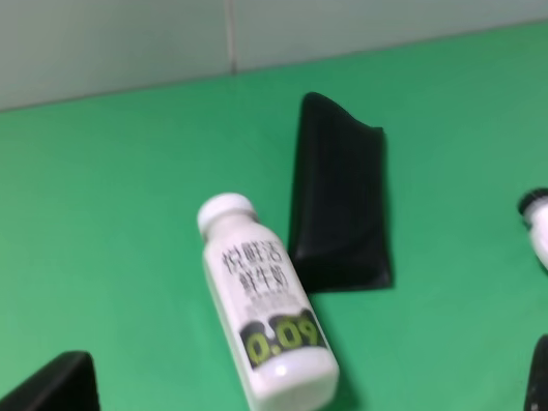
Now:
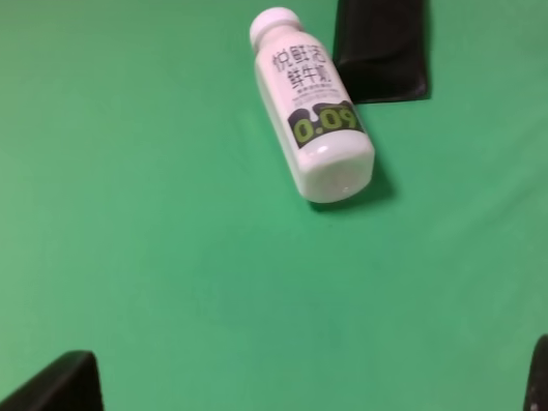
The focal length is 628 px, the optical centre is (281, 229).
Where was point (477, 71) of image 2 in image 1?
[441, 257]
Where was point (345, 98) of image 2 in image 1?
[304, 305]
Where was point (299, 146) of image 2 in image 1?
[253, 367]
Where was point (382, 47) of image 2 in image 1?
[342, 234]
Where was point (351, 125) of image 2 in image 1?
[312, 341]
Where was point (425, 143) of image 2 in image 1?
[391, 341]
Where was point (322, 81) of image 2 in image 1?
[278, 285]
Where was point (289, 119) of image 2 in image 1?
[241, 332]
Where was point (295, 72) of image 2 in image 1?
[248, 275]
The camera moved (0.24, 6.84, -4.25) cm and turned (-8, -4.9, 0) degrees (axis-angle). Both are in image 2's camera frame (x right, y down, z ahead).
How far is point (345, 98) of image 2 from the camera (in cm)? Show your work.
Same point in image 1: (304, 305)
Lens distortion: small
Corrected for the turn = (304, 305) rotated by (8, 4.9, 0) degrees = (358, 217)
Parallax in y = 217 - 98 = 119 px
Pixels from centre = 217 - 229 = -12 px
Depth = (focal length · move down - pixels from centre · move ahead) / parallax = (628 · 6.84 - (-12) · (-4.25)) / 119 = (4295.52 - 51) / 119 = 4244.52 / 119 = 35.7 cm
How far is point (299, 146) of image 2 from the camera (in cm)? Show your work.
Same point in image 1: (253, 367)
Lens distortion: small
Corrected for the turn = (253, 367) rotated by (8, 4.9, 0) degrees = (307, 277)
Parallax in y = 277 - 146 = 131 px
Pixels from centre = 277 - 229 = 48 px
Depth = (focal length · move down - pixels from centre · move ahead) / parallax = (628 · 6.84 - 48 · (-4.25)) / 131 = (4295.52 - (-204)) / 131 = 4499.52 / 131 = 34.3 cm
